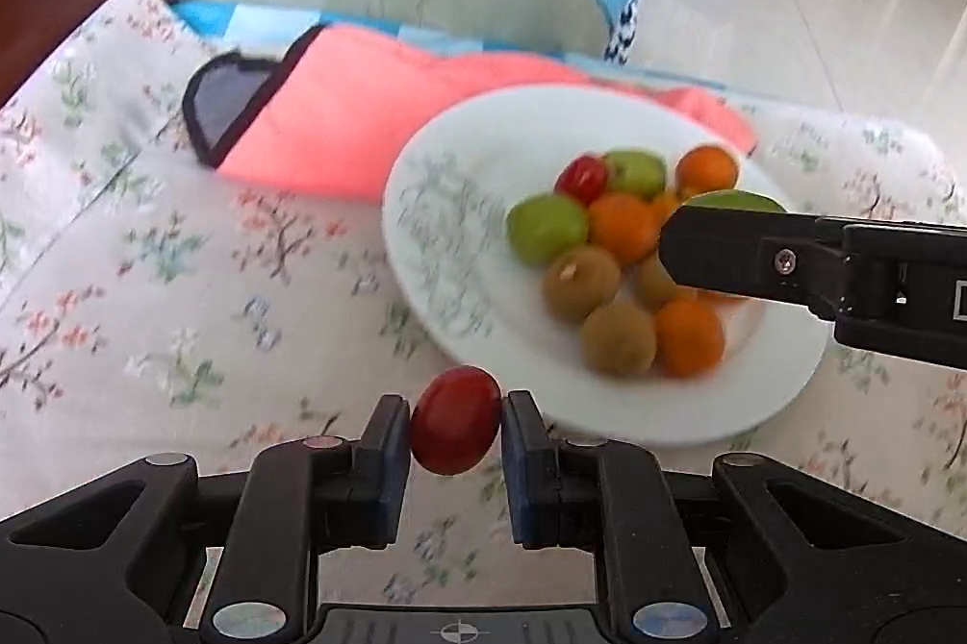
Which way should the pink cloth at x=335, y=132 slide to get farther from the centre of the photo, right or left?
left

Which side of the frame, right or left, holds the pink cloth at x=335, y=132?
left

